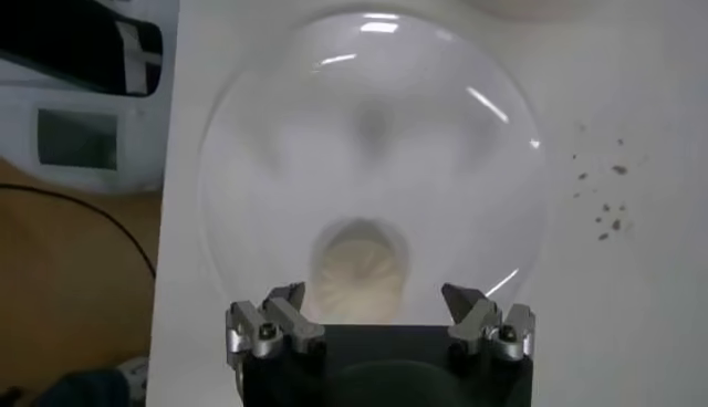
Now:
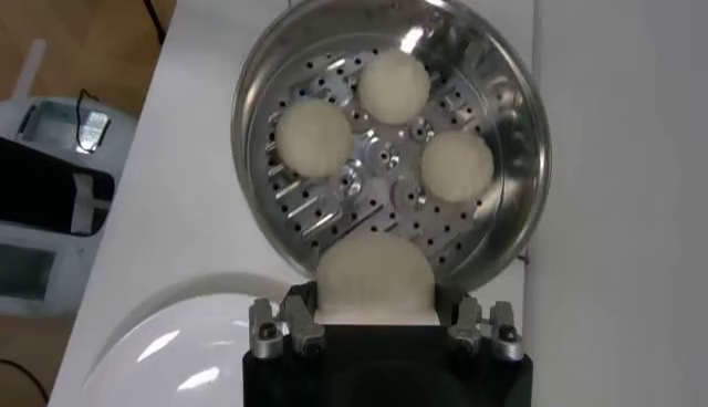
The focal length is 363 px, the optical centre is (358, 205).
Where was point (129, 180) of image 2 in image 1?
out of view
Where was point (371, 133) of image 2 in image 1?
out of view
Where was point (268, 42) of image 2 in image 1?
out of view
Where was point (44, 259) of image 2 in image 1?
[107, 126]
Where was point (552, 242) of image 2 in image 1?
out of view
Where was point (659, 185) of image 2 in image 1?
out of view
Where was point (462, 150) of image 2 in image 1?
out of view
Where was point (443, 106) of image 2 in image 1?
out of view
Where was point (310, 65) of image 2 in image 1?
out of view
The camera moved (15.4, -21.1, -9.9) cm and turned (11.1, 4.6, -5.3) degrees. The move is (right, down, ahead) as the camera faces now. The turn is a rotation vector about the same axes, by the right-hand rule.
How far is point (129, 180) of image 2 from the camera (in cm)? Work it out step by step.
Same point in image 1: out of view, so can't triangulate
Depth by eye ≈ 47.9 cm
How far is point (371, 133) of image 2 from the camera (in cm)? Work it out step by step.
Same point in image 1: out of view, so can't triangulate
Depth by eye ≈ 38.8 cm
